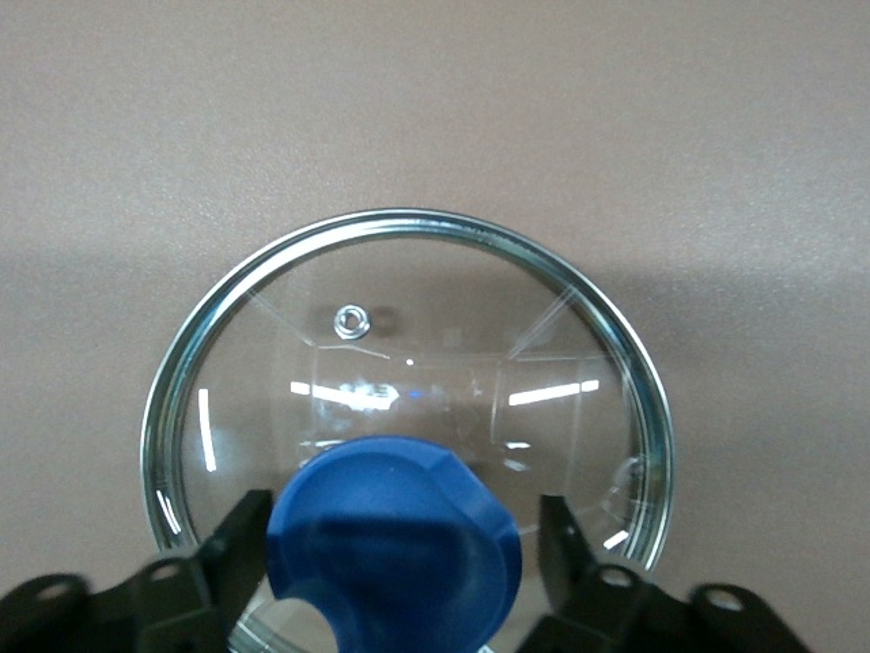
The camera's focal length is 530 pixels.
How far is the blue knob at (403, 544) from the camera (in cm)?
12.3
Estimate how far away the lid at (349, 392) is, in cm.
17.5
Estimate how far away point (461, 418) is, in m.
0.177
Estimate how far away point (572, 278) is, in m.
0.171
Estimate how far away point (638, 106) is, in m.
0.166
